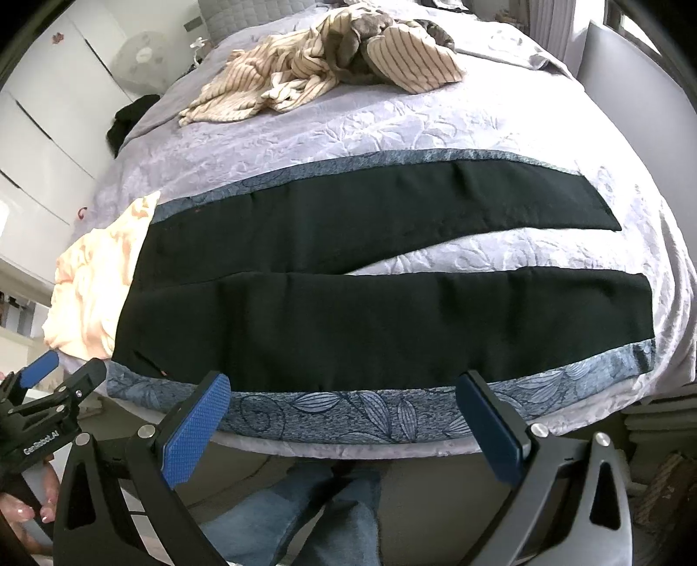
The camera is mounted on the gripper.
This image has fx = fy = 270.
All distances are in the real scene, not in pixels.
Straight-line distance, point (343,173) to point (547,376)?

about 0.372 meters

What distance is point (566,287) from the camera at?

about 0.224 meters

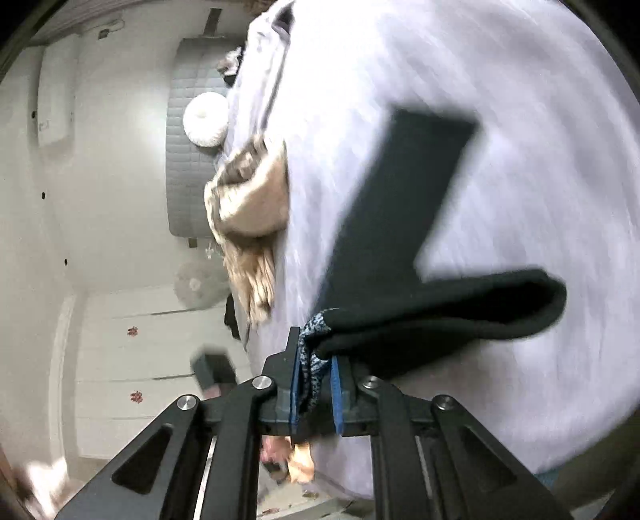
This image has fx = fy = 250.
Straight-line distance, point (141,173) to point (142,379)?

about 1.699 meters

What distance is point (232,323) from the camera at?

about 2.254 meters

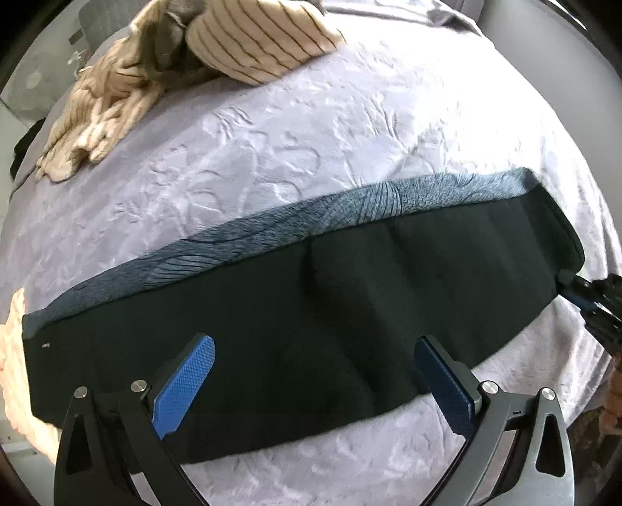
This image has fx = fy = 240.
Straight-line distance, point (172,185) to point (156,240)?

about 0.062 meters

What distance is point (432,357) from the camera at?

about 0.089 meters

